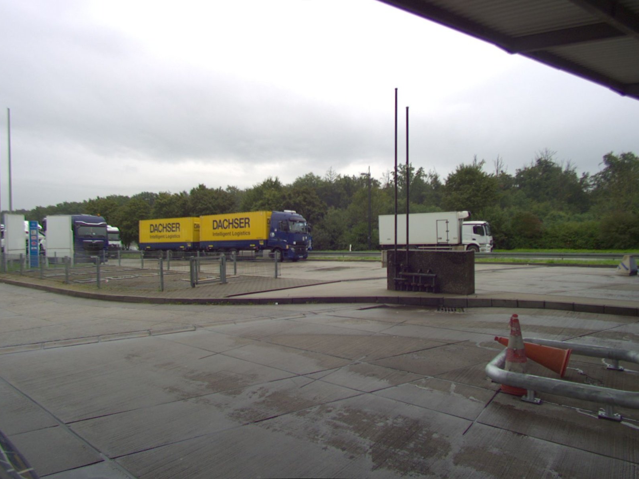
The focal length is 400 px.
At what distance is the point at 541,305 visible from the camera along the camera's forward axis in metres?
8.61

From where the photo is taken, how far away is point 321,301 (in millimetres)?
9526

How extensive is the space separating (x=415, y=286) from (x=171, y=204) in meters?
58.6

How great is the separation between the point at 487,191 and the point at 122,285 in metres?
38.6

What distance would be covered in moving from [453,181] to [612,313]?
3931cm

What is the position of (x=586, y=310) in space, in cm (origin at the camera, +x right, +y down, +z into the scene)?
(536, 138, 814)

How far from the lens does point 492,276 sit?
16538 millimetres

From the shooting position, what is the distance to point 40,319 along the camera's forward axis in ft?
26.3

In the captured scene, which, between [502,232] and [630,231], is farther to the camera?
[502,232]

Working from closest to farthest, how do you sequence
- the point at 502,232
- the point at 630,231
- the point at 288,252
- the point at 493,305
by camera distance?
the point at 493,305, the point at 288,252, the point at 630,231, the point at 502,232

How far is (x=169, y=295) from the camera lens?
1051cm

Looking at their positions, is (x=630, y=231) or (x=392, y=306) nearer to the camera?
(x=392, y=306)

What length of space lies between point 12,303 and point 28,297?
1456mm

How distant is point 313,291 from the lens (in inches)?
427

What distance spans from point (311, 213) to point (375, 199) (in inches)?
348

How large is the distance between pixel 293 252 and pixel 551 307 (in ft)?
75.3

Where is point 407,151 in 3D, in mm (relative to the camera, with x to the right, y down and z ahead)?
(2263, -2196, 10299)

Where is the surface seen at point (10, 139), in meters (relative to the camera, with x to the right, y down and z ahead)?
(-19.60, -6.17, 24.70)

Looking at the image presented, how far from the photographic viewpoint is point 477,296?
30.8 feet

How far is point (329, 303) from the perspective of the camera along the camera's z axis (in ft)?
31.3

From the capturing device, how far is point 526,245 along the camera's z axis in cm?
4085

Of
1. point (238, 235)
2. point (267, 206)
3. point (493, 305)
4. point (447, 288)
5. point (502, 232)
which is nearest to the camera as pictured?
point (493, 305)

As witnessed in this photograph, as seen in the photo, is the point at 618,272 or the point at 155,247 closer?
the point at 618,272
